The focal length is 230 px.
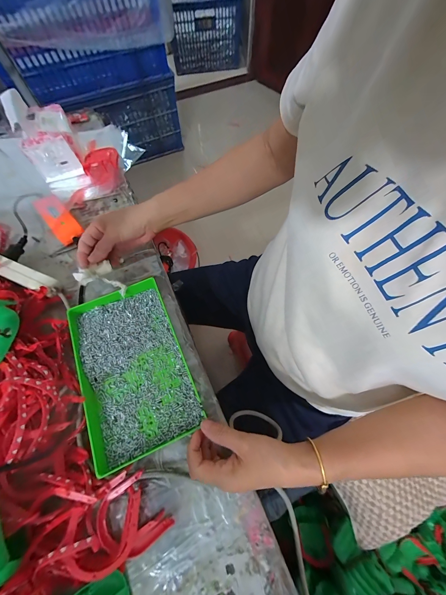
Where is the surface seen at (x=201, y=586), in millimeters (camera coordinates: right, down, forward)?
(-24, 333, 261)

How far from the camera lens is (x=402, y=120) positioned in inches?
5.92

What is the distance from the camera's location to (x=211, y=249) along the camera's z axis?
1.264 metres

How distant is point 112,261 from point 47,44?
5.499 feet

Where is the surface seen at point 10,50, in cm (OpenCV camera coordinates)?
(-108.6, -126.3, 116.1)

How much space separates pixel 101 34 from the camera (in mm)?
1173

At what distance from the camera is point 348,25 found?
161mm

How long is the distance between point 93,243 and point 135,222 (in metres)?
0.085

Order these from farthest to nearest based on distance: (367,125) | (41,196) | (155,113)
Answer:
1. (155,113)
2. (41,196)
3. (367,125)

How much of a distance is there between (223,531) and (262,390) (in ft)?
0.710

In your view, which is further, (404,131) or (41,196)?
(41,196)

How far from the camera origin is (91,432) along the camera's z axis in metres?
0.311

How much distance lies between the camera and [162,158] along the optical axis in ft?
5.807

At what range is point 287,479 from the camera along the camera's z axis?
0.259 meters

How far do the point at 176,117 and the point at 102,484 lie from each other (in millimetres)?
1958

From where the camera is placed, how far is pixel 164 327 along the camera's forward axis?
0.375 meters

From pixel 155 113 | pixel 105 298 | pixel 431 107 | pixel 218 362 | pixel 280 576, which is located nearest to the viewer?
pixel 431 107

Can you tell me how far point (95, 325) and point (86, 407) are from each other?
0.121 metres

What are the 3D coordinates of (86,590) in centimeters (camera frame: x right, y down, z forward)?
(-14.3, 30.6, 23.7)

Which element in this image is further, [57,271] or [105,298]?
[57,271]

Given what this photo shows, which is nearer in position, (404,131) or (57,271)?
(404,131)

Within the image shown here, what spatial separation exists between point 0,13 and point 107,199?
146.7 cm

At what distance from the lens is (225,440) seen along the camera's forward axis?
0.887ft
